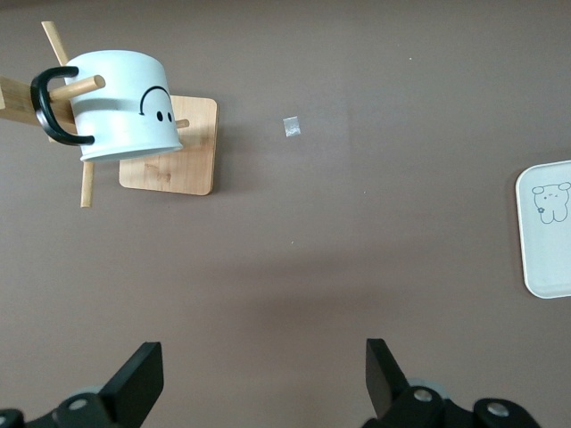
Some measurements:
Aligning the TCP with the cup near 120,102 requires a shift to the left.
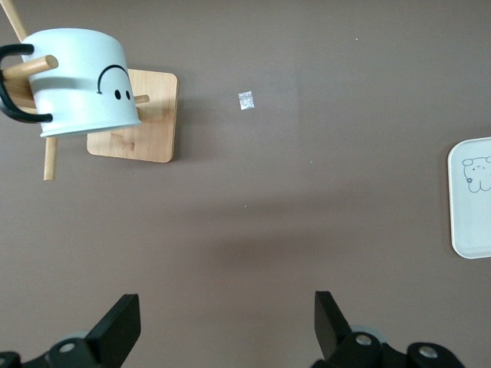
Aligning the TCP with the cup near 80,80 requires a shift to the left.
